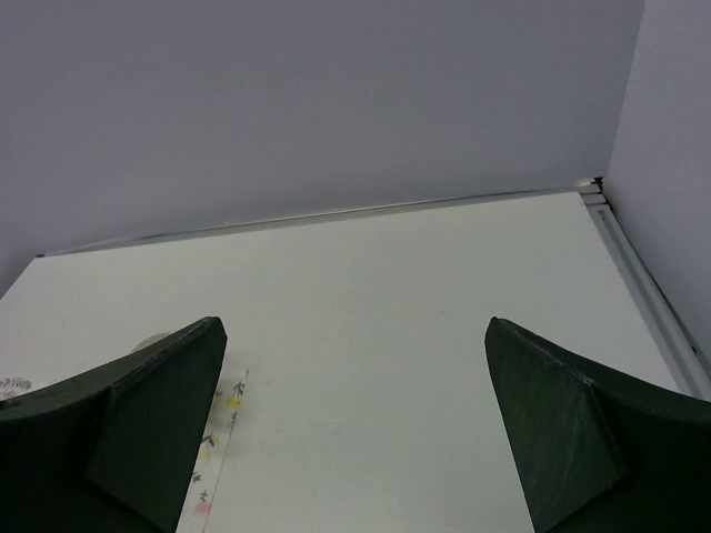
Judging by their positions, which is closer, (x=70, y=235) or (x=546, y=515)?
(x=546, y=515)

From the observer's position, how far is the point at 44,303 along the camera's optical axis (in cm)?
81.5

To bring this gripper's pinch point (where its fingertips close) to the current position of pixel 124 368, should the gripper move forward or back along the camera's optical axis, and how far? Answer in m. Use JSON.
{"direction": "back", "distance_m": 0.053}

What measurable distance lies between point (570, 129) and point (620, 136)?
0.245 feet

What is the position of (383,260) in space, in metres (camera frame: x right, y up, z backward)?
(0.052, 0.007, -0.711)

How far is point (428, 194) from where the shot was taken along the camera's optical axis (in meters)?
0.81

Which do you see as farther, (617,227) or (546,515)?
(617,227)

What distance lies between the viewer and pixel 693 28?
1.578 feet

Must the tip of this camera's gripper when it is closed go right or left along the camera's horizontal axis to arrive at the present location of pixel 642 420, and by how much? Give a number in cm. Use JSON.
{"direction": "right", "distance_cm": 4.4}

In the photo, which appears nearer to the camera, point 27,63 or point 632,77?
point 632,77

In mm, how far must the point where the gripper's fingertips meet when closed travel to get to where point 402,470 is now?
381

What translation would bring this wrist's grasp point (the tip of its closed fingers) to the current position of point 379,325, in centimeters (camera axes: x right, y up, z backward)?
(3.9, -6.5, -46.8)

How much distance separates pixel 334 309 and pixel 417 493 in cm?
28.3

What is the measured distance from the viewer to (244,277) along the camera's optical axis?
0.75 meters

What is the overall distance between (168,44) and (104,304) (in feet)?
1.48

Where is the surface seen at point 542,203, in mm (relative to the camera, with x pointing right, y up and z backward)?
(320, 102, -729)

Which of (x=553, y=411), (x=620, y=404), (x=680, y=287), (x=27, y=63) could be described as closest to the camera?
(x=620, y=404)

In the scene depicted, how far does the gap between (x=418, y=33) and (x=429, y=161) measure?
0.21 m

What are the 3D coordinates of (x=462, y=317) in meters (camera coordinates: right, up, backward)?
(0.151, -0.071, -0.597)

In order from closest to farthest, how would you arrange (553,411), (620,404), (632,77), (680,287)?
1. (620,404)
2. (553,411)
3. (680,287)
4. (632,77)

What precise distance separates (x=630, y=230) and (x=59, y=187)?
102.3 cm

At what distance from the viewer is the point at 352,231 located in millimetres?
780

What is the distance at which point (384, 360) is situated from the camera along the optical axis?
57.3 centimetres

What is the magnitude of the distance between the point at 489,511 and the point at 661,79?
0.56m

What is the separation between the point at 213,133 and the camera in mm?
743

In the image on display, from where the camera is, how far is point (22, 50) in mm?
654

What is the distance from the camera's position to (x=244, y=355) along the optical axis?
626 mm
